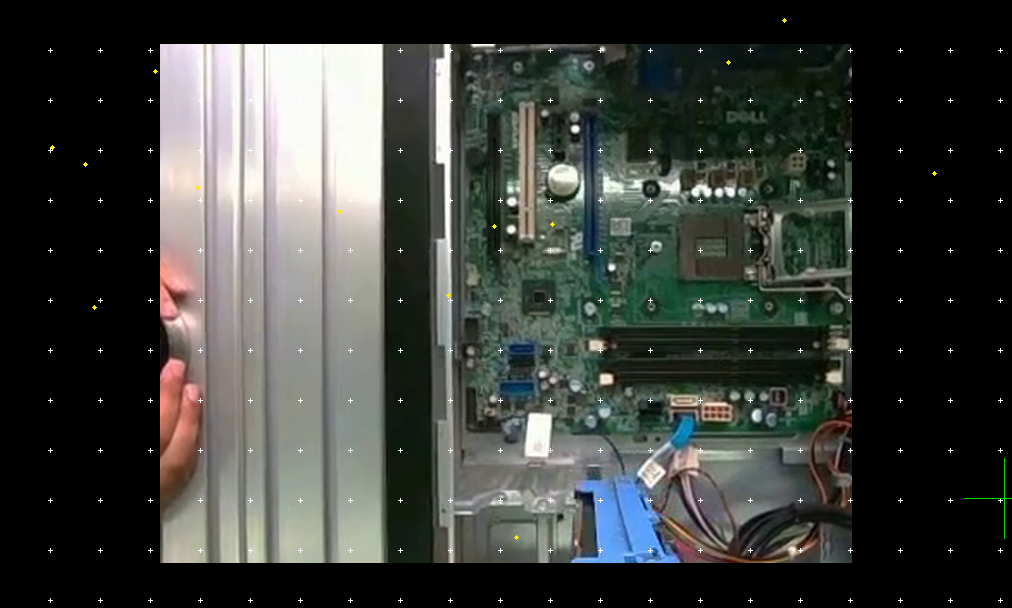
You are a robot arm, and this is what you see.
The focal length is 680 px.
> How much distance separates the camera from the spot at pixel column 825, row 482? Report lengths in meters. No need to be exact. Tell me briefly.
About 0.40 meters.
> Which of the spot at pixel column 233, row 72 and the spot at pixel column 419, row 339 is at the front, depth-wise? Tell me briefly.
The spot at pixel column 419, row 339 is nearer.
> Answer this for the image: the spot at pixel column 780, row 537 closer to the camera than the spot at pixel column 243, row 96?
Yes.
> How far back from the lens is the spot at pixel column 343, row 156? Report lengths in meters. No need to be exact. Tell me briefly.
About 0.48 meters.
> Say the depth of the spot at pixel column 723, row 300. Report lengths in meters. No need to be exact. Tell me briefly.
Looks like 0.42 meters.
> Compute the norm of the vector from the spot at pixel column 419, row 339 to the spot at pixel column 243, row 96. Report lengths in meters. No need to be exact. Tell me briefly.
Best guess: 0.29 meters.
